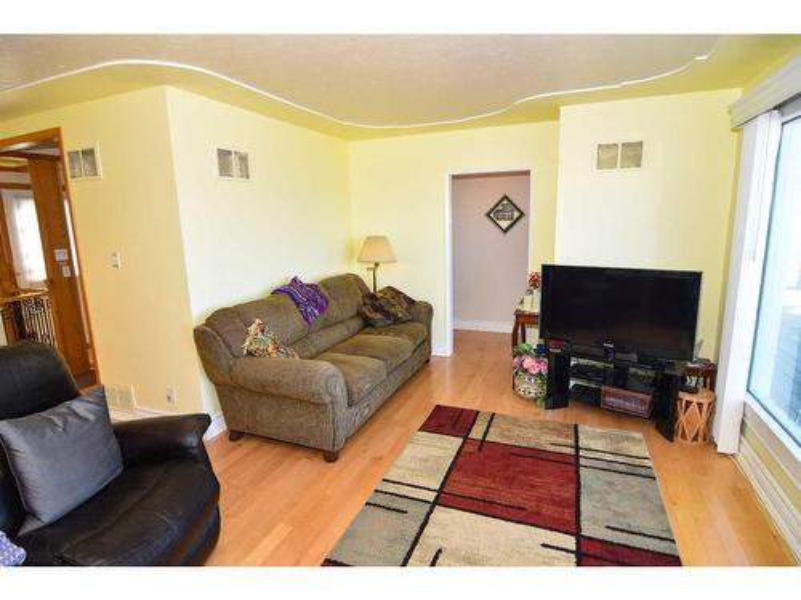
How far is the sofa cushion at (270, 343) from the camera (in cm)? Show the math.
Edge pixels: (254, 319), (296, 358)
Physical size: about 37.8 cm
Apparent size = sqrt((296 - 254)^2 + (358 - 319)^2) = 57 px
Focal length: about 420 px
Depth = focal length * physical size / apparent size = 420 * 37.8 / 57 = 278.5 cm
